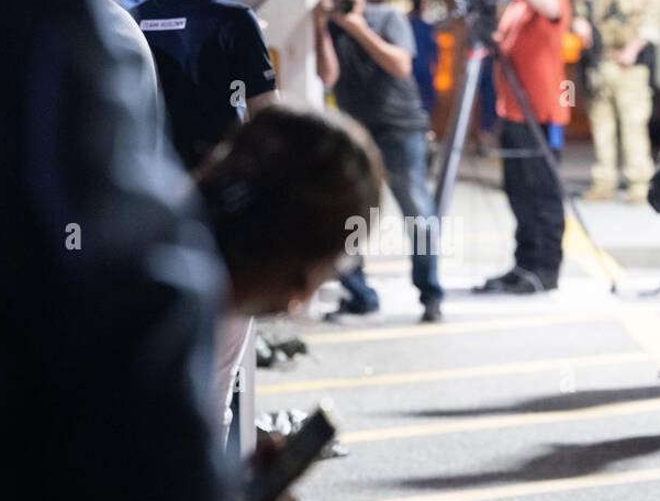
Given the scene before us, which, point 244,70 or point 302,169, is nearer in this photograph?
point 302,169

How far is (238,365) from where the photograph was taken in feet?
16.5

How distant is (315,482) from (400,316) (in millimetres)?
4378

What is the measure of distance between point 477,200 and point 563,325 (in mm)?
8661

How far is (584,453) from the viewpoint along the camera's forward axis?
24.6ft

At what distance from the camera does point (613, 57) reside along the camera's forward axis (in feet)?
57.5

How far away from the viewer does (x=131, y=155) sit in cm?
130

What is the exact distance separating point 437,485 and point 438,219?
14.3 ft

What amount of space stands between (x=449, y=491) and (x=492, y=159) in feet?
60.3

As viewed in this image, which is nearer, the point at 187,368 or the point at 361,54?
the point at 187,368

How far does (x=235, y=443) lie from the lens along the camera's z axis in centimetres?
559

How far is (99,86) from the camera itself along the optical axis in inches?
50.4

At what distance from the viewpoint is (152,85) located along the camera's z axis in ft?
8.90

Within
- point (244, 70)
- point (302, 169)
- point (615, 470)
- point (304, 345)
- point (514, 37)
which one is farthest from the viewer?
point (514, 37)

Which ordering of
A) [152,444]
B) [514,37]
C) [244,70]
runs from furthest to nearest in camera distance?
[514,37] > [244,70] > [152,444]

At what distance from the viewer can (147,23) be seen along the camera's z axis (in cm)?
538

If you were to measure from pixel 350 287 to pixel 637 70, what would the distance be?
7.07 m

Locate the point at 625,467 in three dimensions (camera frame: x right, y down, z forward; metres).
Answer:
(1.14, 0.83, 7.20)

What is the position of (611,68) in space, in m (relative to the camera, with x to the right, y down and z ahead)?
(2.62, -1.69, 17.51)

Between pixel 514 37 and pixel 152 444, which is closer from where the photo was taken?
pixel 152 444

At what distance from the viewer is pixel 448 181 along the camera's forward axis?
1205 centimetres

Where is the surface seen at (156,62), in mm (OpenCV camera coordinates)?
(-481, -523, 5273)

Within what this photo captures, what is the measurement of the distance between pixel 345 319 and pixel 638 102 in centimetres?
708
